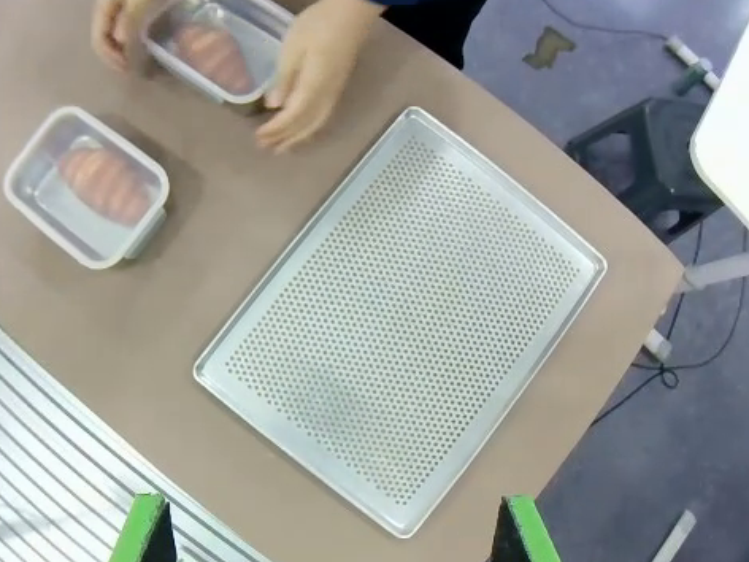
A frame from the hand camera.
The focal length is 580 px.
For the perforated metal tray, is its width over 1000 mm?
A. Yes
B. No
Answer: B. No
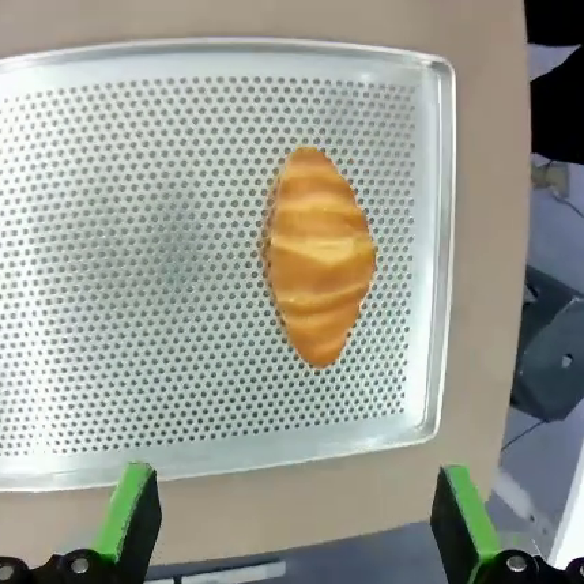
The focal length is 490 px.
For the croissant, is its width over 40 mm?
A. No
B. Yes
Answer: B. Yes
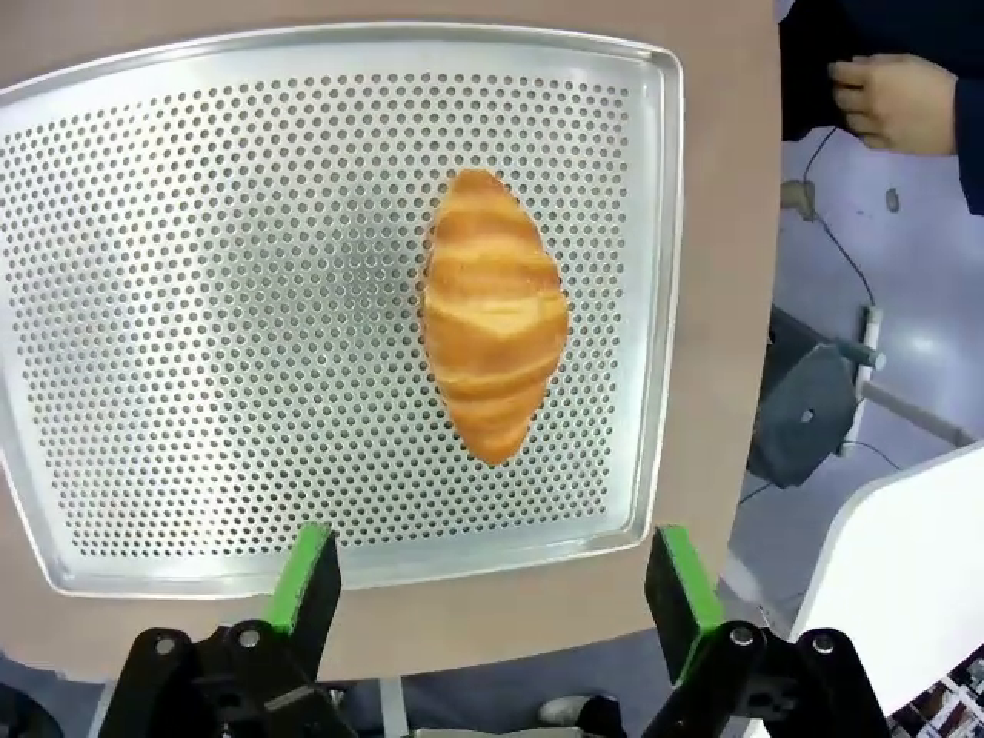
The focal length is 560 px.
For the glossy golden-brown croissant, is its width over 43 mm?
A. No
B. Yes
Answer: B. Yes
